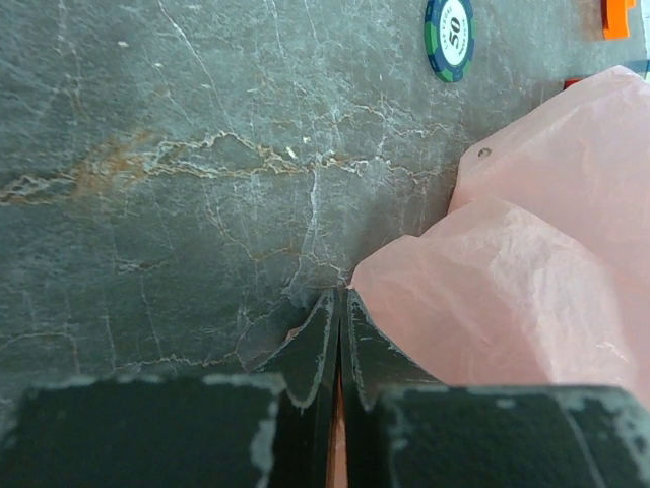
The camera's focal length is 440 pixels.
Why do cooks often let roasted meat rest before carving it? Resting helps the meat keep more of its juices when it is cut.
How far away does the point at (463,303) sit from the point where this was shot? roughly 0.15 metres
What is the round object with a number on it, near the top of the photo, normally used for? It is normally used for placing bets in games such as poker.
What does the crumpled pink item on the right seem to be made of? It seems to be made of thin paper, like tissue paper.
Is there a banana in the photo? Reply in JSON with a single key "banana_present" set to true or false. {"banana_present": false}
